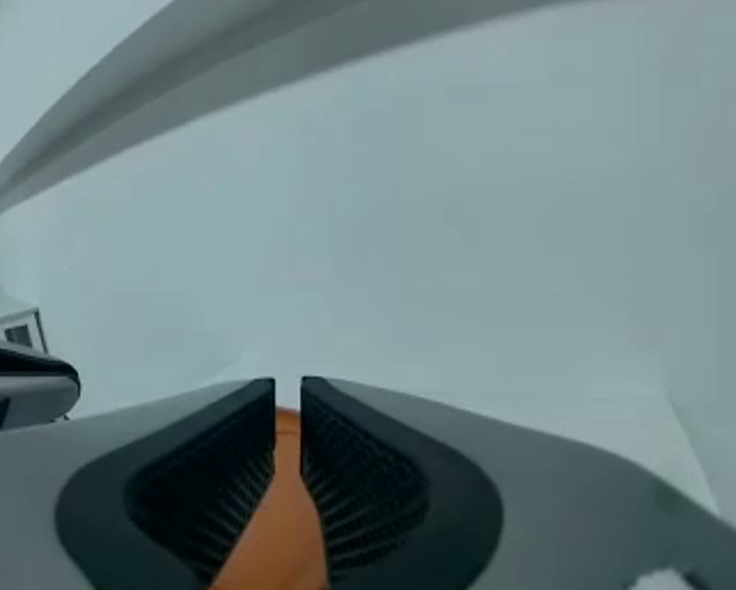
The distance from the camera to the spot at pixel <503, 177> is 45.0 cm.
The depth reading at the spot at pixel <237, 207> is 63.5 cm.
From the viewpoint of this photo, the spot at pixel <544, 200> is 44.1 cm away.
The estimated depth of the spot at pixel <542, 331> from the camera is 49.8 cm.
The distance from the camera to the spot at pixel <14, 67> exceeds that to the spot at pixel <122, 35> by 24.1 cm.
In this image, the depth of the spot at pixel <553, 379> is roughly 51.2 cm.
